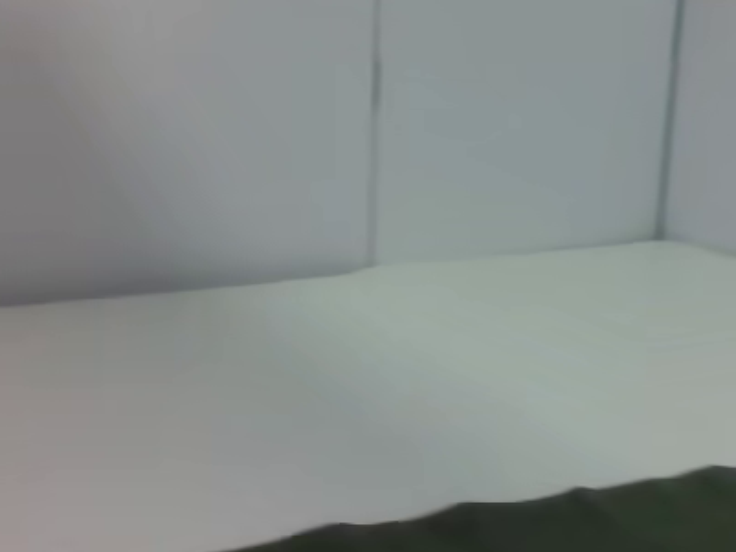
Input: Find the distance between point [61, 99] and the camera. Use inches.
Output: 34.3 in
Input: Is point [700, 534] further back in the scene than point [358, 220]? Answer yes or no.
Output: No
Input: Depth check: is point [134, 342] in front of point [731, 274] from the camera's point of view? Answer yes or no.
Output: Yes
